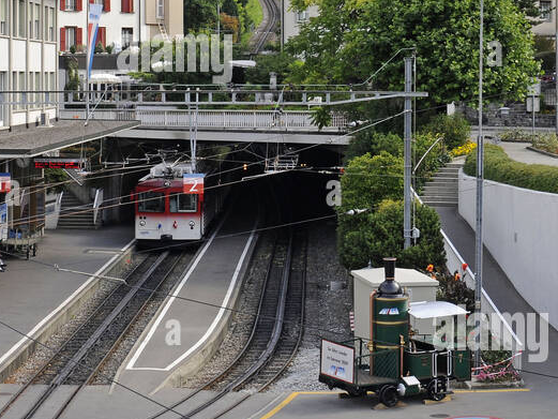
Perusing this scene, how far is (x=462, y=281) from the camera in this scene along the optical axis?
122 ft

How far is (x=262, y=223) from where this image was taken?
62.6 meters

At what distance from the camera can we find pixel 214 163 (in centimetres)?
6529

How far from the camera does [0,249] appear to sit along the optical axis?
48631 mm

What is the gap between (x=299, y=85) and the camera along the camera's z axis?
185 feet

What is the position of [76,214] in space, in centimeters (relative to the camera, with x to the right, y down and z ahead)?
(-909, 26, 5873)

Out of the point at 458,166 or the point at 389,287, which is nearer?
the point at 389,287

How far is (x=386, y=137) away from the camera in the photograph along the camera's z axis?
4636cm

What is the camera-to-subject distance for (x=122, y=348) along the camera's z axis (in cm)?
3502

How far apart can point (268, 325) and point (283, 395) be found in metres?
10.5

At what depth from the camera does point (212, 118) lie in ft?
184

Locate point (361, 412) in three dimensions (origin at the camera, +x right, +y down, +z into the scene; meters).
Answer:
(1.67, 4.13, 27.55)

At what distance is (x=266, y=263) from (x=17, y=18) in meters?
13.4

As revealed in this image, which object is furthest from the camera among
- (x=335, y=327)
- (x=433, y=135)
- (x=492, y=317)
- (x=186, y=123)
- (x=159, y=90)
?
(x=159, y=90)

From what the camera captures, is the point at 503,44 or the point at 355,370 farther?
the point at 503,44

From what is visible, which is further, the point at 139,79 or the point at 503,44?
the point at 139,79

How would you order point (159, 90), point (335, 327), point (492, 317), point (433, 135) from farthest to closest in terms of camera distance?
point (159, 90) > point (433, 135) > point (335, 327) > point (492, 317)

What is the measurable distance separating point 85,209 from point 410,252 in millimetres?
22597

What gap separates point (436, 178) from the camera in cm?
4667

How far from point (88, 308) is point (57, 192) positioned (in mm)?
17693

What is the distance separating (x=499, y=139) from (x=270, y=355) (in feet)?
62.9

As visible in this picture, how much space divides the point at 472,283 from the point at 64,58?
144 ft

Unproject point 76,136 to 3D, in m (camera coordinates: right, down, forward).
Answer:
(-6.80, -2.43, 43.79)
